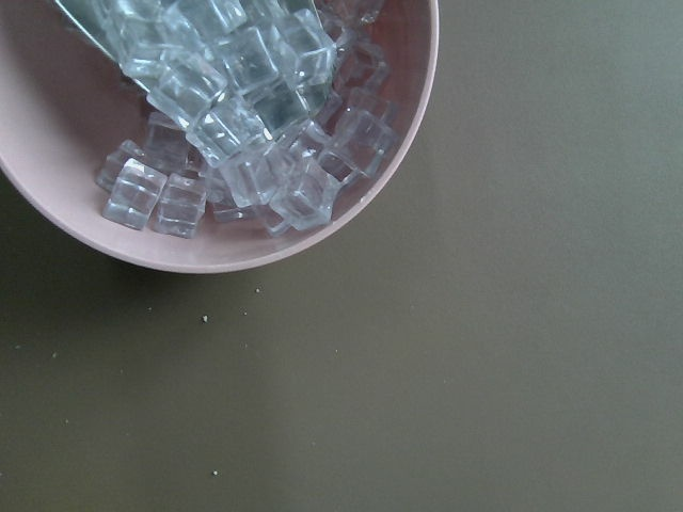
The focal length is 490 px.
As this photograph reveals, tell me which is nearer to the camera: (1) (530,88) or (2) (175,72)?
(2) (175,72)

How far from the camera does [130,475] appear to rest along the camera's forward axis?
317mm

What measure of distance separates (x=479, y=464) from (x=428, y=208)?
166 mm

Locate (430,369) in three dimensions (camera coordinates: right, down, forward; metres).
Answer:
(0.055, 0.072, 0.310)

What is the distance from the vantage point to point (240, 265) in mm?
208

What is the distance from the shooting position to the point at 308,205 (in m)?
0.215

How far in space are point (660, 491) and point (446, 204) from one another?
0.230m

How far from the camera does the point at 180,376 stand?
312 mm

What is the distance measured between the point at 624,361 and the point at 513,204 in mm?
121

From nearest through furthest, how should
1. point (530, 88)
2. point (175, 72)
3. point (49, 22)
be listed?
point (175, 72) < point (49, 22) < point (530, 88)

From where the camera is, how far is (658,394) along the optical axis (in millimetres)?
309

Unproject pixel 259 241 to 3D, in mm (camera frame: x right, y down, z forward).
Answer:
(-41, -6, 243)

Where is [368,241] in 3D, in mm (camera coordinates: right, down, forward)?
(16, -8, 304)

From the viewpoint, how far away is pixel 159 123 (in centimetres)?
24.1

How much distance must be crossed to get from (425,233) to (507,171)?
0.062 m

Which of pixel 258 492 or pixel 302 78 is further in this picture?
pixel 258 492

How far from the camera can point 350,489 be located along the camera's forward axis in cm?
31.6

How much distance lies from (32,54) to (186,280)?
0.466 ft

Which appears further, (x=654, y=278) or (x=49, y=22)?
(x=654, y=278)

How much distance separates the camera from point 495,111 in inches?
11.70

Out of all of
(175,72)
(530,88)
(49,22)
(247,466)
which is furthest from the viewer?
(247,466)

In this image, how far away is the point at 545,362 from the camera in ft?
1.012

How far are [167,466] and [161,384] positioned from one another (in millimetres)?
54
